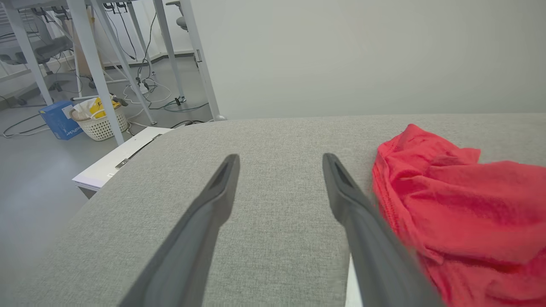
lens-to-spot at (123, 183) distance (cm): 31
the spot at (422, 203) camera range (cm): 18
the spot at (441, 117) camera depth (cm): 37
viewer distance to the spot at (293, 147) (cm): 32
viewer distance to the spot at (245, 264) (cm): 18
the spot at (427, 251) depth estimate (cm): 15
